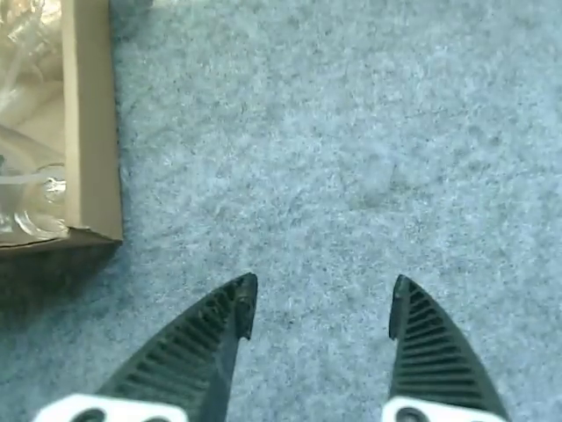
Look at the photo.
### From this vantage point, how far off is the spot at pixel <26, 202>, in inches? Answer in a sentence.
The spot at pixel <26, 202> lies at roughly 7.3 in from the camera.

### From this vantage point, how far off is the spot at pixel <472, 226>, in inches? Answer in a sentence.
The spot at pixel <472, 226> lies at roughly 7.1 in from the camera.

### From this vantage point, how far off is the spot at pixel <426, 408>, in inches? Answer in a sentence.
The spot at pixel <426, 408> lies at roughly 2.9 in from the camera.

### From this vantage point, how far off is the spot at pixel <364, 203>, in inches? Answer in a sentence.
The spot at pixel <364, 203> lies at roughly 7.2 in from the camera.

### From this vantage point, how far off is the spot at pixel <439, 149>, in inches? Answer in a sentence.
The spot at pixel <439, 149> lies at roughly 7.3 in from the camera.

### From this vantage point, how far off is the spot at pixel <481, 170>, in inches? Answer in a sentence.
The spot at pixel <481, 170> lies at roughly 7.3 in from the camera.

